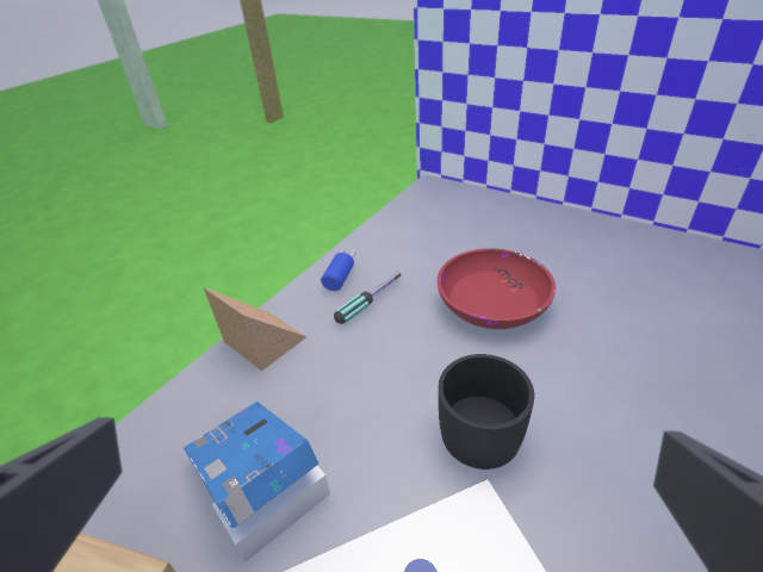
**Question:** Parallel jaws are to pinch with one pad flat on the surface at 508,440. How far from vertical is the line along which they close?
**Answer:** 88 degrees

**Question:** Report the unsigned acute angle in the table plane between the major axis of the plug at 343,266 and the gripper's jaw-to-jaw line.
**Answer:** 75 degrees

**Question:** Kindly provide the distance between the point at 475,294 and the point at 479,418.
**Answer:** 142 millimeters

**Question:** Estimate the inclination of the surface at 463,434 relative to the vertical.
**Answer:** 1 degree

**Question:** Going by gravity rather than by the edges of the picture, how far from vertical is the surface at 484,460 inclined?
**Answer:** 5 degrees

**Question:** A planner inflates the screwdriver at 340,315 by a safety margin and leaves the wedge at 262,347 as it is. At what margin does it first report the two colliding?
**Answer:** 29 millimeters

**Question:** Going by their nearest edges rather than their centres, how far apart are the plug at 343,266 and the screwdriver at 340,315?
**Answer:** 24 millimeters

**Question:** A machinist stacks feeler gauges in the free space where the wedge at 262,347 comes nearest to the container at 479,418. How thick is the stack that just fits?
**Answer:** 147 millimeters

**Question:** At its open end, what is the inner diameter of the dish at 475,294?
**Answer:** 99 millimeters

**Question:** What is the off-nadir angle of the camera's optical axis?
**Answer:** 51 degrees

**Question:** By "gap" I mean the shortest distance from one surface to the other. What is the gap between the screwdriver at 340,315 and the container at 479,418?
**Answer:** 128 millimeters

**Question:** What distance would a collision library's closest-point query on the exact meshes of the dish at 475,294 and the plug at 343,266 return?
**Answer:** 95 millimeters

